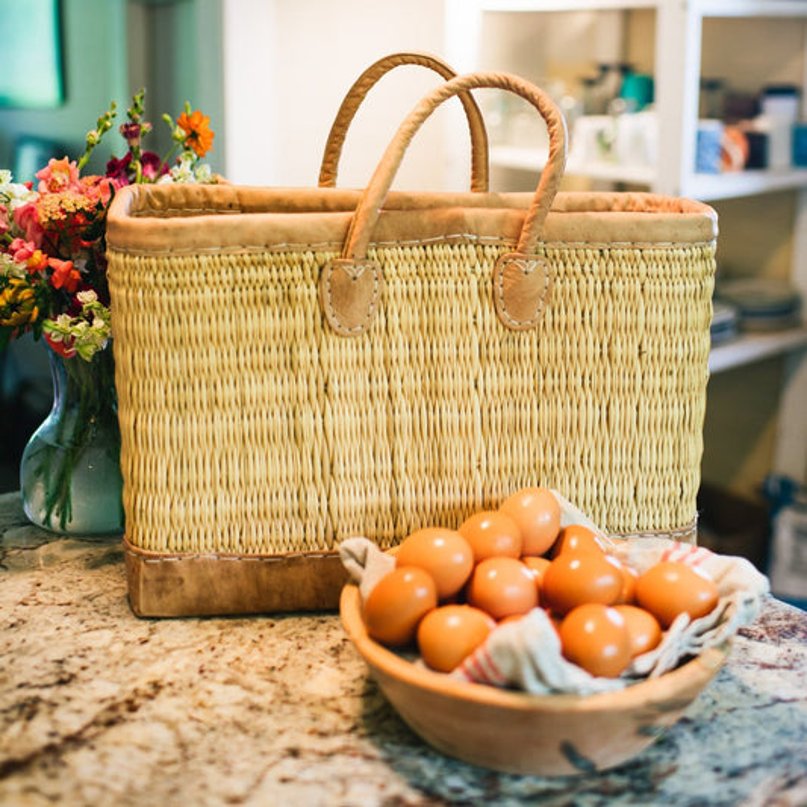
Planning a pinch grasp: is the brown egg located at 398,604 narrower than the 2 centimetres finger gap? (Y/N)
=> N.
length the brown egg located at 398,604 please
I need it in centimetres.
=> 5
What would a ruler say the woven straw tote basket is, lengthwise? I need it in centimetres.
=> 45
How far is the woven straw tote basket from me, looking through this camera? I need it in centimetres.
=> 114
